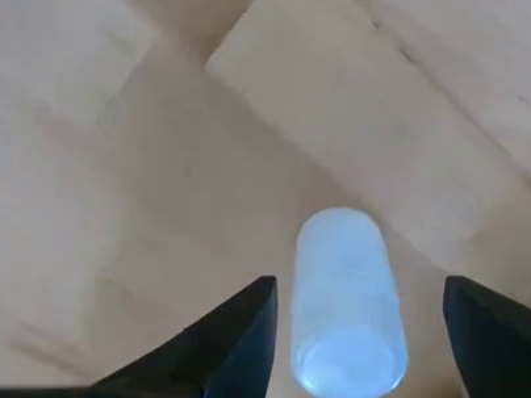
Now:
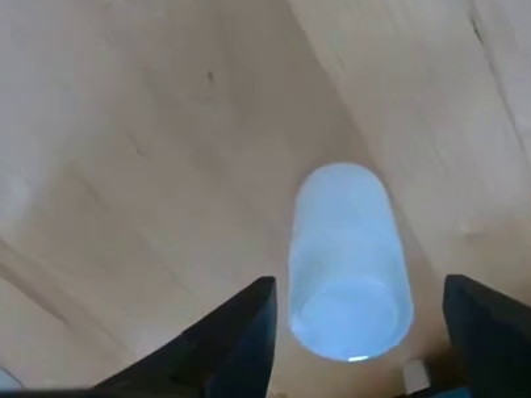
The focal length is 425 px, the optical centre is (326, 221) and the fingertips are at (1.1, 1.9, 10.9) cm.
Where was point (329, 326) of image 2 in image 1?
[333, 379]
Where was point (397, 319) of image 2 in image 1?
[393, 360]
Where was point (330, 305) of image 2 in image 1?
[331, 356]
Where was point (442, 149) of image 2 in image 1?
[415, 168]
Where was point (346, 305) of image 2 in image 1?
[345, 354]
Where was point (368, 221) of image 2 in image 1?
[353, 264]
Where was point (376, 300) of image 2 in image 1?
[371, 346]
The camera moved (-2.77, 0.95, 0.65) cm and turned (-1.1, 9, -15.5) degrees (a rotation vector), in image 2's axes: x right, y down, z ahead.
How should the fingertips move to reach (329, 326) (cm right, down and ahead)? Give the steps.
In image 1: (333, 379)
Lens distortion: small
With the camera's turn undone = (333, 379) rotated by (1.1, -9, 15.5) degrees = (225, 360)
Disparity in x = 225 - 329 = -104 px
Pixels from centre = 225 - 326 = -101 px
Depth = (focal length * move right - pixels from centre * move ahead) / disparity = (425 * (-2.77) - (-101) * 0.65) / (-104) = (-1177.25 - (-65.65)) / (-104) = -1111.6 / (-104) = 10.7 cm
Right of the camera = (x - centre x) * depth / focal length = (329 - 326) * 10.7 / 425 = 0.1 cm
Down from the camera = (y - centre y) * depth / focal length = (326 - 221) * 10.7 / 425 = 2.6 cm
From the fingertips = (right, down, depth) - fingertips = (0.1, 2.6, 10.7) - (1.1, 1.9, 10.9) = (-1.0, 0.7, -0.2) cm
If I closed now, would that point be between the fingertips? yes
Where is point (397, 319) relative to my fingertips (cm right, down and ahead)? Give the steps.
In image 1: (393, 360)
Lens distortion: small
With the camera's turn undone = (393, 360) rotated by (1.1, -9, 15.5) degrees = (288, 354)
Disparity in x = 288 - 397 = -109 px
Pixels from centre = 288 - 326 = -38 px
Depth = (focal length * move right - pixels from centre * move ahead) / disparity = (425 * (-2.77) - (-38) * 0.65) / (-109) = (-1177.25 - (-24.7)) / (-109) = -1152.55 / (-109) = 10.6 cm
Right of the camera = (x - centre x) * depth / focal length = (397 - 326) * 10.6 / 425 = 1.8 cm
Down from the camera = (y - centre y) * depth / focal length = (319 - 221) * 10.6 / 425 = 2.4 cm
From the fingertips = (right, down, depth) - fingertips = (1.8, 2.4, 10.6) - (1.1, 1.9, 10.9) = (0.7, 0.5, -0.3) cm
If I closed now, would that point be between the fingertips? yes
